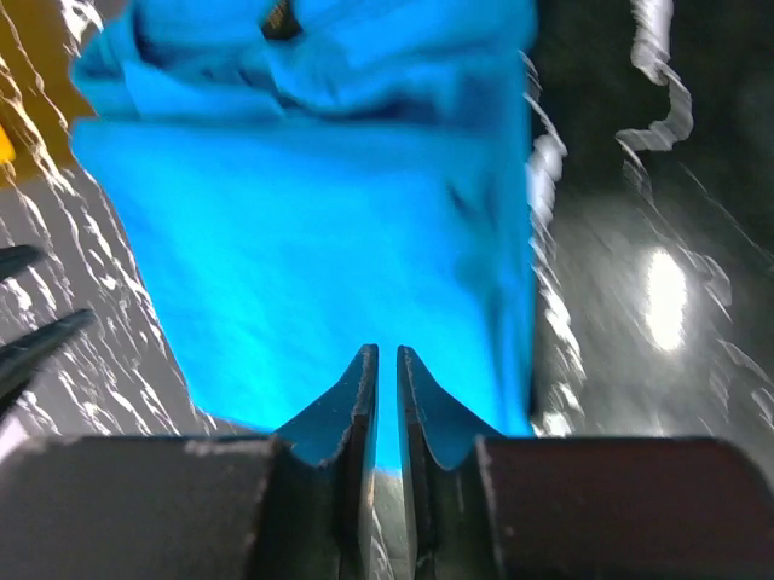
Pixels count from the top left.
[request] to avoid bumping into the blue cloth at (316, 190), should the gripper go left or right?
Options: right | left
[reply] right
[request] Is the small dark label located left or right of the gripper in the camera view?
Options: left | right
[reply] left
[request] Direction in the image for moving the blue cloth at (316, 190) to the small dark label? Answer up or down.
Options: up | down
[reply] up
